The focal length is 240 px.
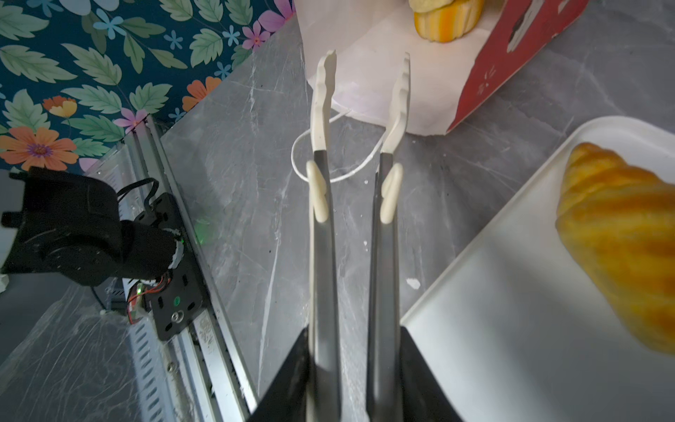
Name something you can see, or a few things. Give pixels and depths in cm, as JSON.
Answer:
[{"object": "flat white tray", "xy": [512, 292], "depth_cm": 20.5}, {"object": "croissant", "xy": [621, 226], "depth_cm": 16.3}]

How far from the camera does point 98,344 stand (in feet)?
1.023

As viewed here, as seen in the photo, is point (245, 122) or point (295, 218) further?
point (245, 122)

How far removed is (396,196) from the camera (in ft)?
0.301

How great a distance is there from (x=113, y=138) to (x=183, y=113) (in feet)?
0.441

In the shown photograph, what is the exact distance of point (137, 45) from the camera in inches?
16.38

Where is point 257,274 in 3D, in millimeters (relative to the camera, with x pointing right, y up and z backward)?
(-117, -81, -289)

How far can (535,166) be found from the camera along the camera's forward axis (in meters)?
0.236

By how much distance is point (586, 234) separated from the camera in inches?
7.01

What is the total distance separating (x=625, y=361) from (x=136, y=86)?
2.432 feet

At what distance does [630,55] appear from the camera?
0.807ft

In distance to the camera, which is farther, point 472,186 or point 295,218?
point 295,218

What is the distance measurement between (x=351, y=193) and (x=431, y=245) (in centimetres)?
10.8

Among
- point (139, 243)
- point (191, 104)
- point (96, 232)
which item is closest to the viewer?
point (96, 232)

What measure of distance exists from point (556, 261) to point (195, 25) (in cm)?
64.1

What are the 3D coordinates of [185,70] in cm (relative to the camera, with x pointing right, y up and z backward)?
(-34.0, 25.2, -47.7)

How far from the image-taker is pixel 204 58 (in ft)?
1.578

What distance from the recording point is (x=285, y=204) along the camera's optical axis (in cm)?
31.1
